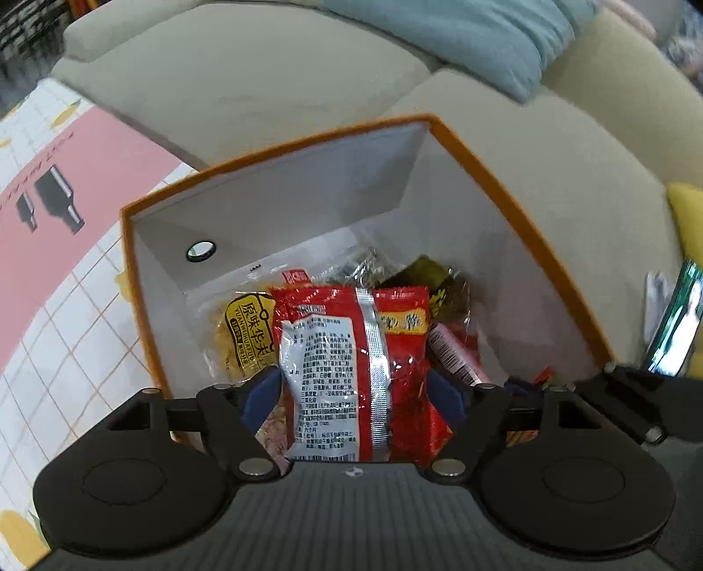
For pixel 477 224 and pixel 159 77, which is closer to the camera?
pixel 477 224

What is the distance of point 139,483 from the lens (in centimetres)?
4.6

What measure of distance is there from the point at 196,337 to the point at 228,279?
2.13 inches

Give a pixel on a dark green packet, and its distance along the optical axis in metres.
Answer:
[434,276], 0.190 metres

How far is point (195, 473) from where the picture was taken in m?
0.054

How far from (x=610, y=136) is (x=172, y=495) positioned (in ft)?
2.557

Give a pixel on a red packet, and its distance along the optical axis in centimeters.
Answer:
[352,365], 15.0 centimeters

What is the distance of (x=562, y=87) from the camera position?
482 millimetres

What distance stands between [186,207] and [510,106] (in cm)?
45.7

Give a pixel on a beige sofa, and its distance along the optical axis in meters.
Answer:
[246,79], 0.357 meters

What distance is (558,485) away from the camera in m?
0.046

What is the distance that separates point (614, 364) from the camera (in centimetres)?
12.9

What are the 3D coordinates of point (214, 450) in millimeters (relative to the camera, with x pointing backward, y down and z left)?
(-66, 37, 33)

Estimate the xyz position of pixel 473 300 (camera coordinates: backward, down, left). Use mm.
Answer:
(-243, 5, -93)

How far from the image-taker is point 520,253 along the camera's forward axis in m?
0.183

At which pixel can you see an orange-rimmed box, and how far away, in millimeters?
(281,149), 166 millimeters

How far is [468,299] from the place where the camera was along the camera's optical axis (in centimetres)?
23.8

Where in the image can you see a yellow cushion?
(687,220)

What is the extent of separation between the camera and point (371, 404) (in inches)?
5.73

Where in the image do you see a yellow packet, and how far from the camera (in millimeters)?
[246, 333], 195 millimeters

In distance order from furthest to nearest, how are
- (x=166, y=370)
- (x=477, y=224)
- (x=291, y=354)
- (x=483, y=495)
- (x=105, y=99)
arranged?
1. (x=105, y=99)
2. (x=477, y=224)
3. (x=291, y=354)
4. (x=166, y=370)
5. (x=483, y=495)

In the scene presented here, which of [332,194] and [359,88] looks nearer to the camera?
[332,194]

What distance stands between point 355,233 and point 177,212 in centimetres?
15.4
